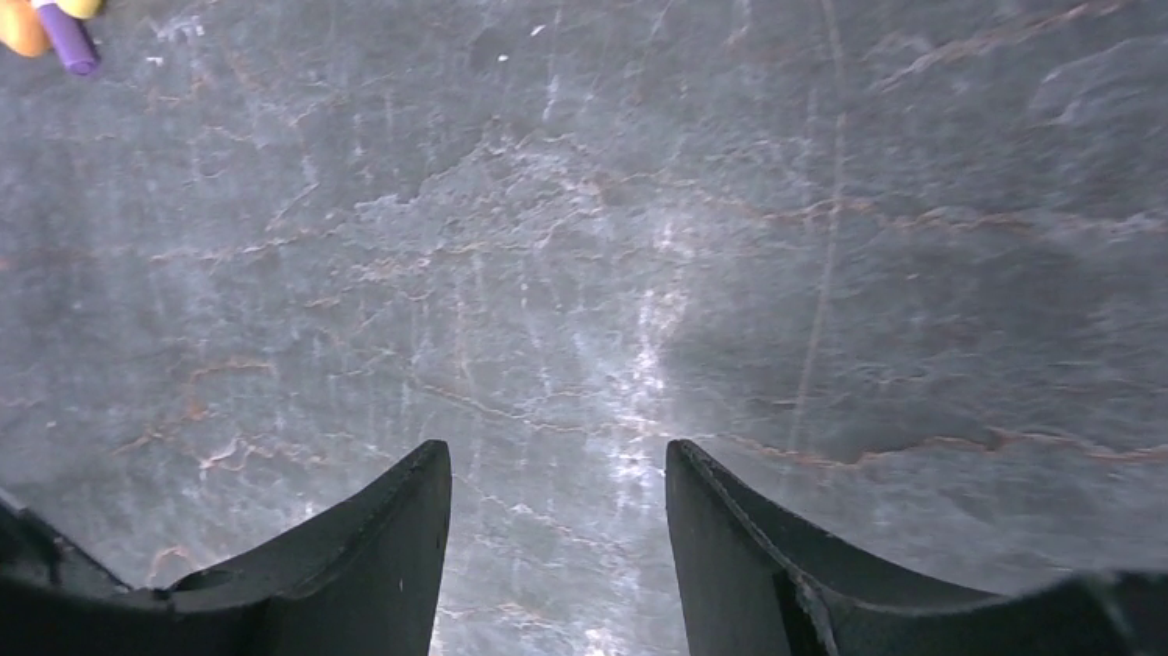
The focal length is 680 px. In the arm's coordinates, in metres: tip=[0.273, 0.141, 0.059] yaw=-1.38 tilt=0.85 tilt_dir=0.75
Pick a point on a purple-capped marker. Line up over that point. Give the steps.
Purple-capped marker: at (64, 30)
Where the gripper would land: (651, 404)
Offset right in the picture ≈ -0.276 m
Offset up in the picture ≈ 0.137 m
Picture right, in the arm's axes = (cos(yaw), sin(yaw)) = (cos(-1.38), sin(-1.38)) = (0.190, -0.982)
Picture up, in the arm's axes = (-sin(yaw), cos(yaw)) = (0.982, 0.190)
Move = offset right × picture right + offset up × picture up = -0.276 × (0.190, -0.982) + 0.137 × (0.982, 0.190) = (0.082, 0.297) m
New position = tip + move = (0.273, 0.141) + (0.082, 0.297) = (0.355, 0.438) m
Length of the move = √(0.082² + 0.297²) = 0.308 m
Lined up already (within 0.02 m)? 0.308 ≥ 0.02, so no
